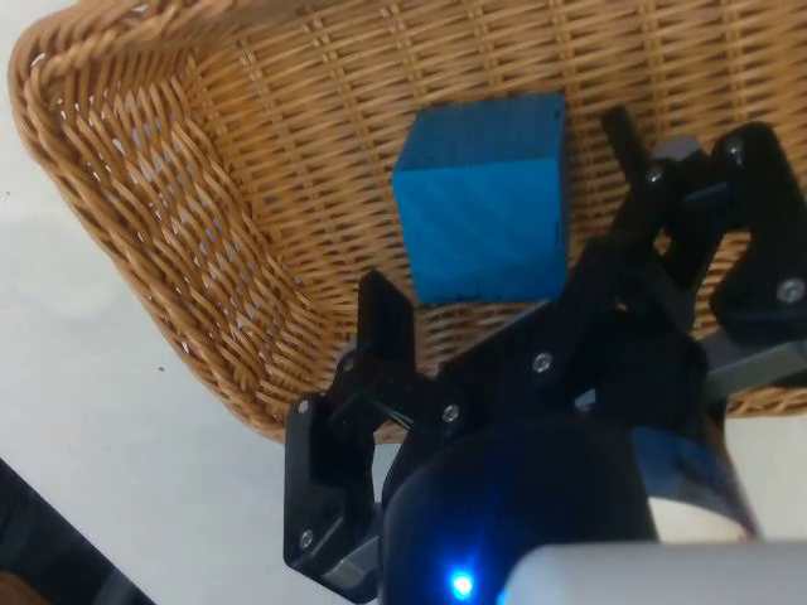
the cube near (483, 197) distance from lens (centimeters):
22.7
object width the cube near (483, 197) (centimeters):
5.0
